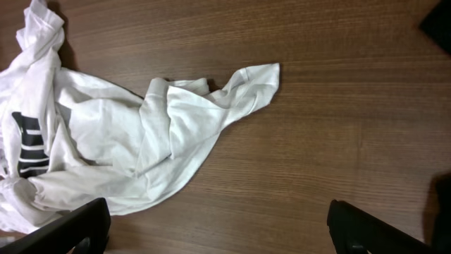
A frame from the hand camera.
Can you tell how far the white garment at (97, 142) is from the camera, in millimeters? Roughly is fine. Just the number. 372
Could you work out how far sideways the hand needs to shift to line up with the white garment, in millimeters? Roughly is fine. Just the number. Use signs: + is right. -207
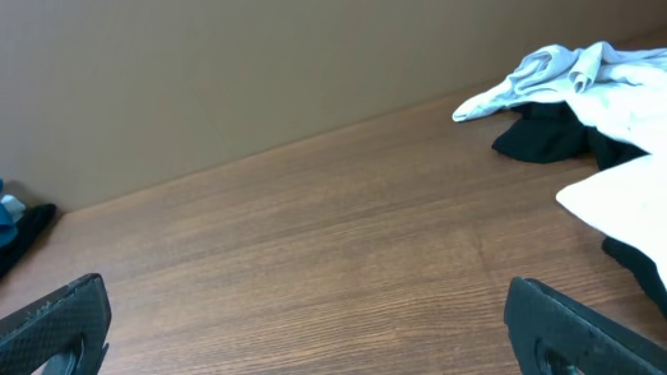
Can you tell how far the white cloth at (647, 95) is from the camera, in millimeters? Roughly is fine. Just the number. 374
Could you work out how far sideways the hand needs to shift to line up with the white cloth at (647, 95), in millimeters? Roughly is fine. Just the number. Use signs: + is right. 300
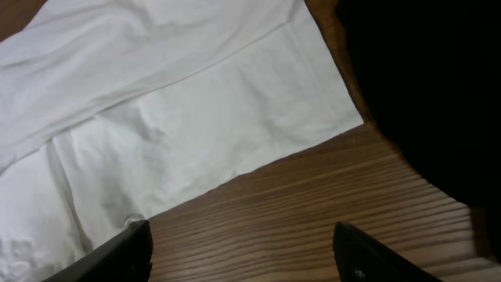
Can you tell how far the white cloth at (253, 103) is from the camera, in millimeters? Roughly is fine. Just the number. 283
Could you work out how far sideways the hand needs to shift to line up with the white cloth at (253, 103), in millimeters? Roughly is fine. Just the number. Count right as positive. 4
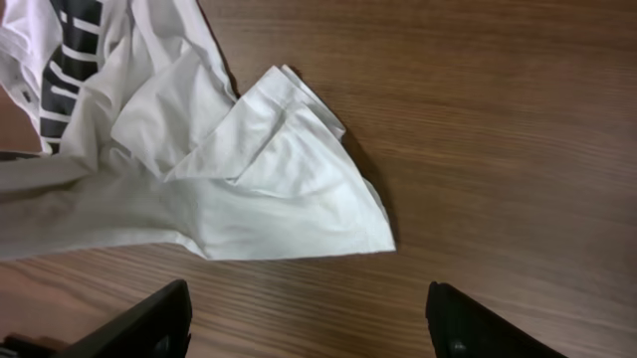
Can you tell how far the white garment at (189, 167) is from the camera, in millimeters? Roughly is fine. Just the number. 337
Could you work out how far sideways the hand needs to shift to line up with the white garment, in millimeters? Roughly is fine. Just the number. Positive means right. -133
